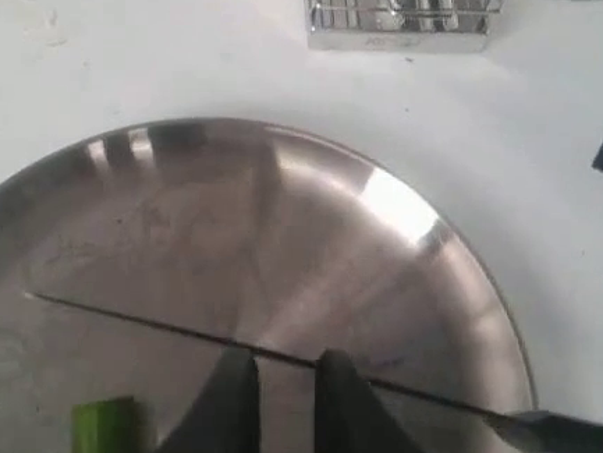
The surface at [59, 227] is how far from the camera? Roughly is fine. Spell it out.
thirty-one centimetres
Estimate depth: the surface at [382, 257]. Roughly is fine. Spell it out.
thirty-two centimetres
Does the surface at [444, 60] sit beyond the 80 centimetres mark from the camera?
no
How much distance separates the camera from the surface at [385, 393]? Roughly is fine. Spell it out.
twenty-nine centimetres
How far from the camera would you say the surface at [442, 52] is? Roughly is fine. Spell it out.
thirty-nine centimetres
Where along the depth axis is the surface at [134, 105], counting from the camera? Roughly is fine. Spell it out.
thirty-five centimetres
